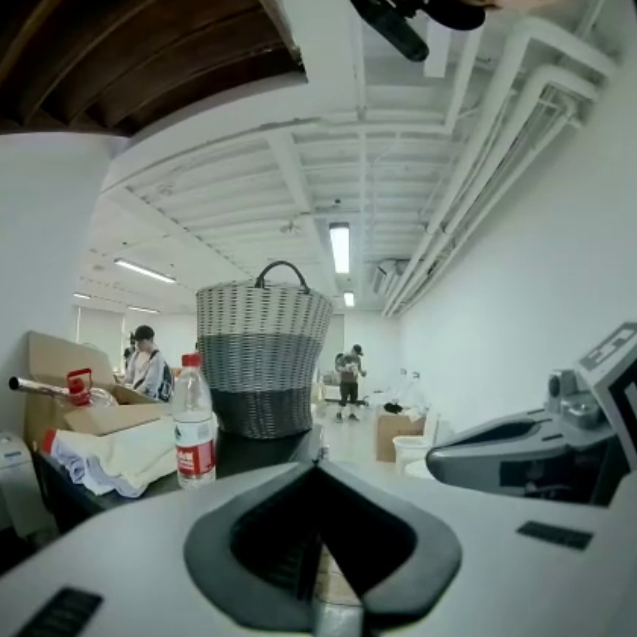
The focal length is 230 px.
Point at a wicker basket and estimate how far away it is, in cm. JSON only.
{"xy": [260, 331], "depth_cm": 56.1}
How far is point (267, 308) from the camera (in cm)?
55.9
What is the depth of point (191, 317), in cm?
465.3
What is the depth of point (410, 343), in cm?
425.9
